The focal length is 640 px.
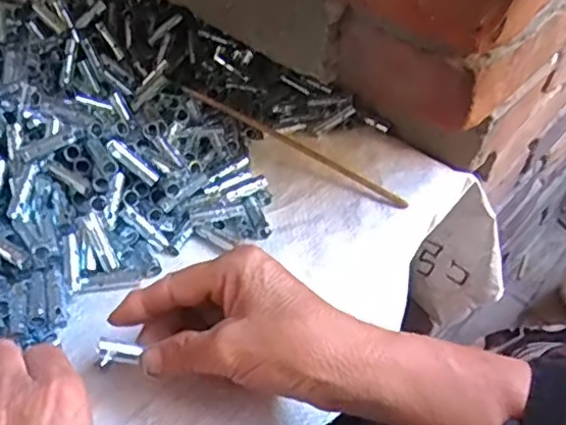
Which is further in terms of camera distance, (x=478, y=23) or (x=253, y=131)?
(x=253, y=131)

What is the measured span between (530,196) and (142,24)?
19.82 inches

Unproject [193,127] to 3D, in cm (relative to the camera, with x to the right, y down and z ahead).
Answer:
(-7.4, -7.0, 52.5)

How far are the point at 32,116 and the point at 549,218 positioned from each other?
849mm

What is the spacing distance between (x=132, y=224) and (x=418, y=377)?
9.00 inches

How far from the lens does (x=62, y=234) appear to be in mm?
426

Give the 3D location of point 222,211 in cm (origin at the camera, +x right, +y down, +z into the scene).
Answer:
(-4.2, -0.1, 45.0)

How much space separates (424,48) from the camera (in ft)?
1.353

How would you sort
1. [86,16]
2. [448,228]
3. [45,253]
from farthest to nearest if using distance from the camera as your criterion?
[448,228] > [86,16] > [45,253]

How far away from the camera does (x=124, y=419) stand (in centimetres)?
35.5

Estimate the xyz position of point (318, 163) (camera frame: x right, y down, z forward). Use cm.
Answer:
(2.8, -3.8, 50.2)

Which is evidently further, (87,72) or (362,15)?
(87,72)

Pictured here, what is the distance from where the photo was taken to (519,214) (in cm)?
80.2

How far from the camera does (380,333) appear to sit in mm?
317

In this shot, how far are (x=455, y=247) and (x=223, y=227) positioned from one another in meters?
0.265

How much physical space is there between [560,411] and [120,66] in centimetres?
43.5

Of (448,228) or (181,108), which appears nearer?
(181,108)

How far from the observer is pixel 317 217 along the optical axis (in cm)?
47.1

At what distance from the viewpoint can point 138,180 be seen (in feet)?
1.467

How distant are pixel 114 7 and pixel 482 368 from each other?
451 millimetres

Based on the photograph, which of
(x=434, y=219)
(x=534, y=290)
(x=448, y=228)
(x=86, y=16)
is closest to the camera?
(x=434, y=219)

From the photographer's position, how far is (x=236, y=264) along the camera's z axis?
1.078 ft

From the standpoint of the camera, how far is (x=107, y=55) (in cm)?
55.2
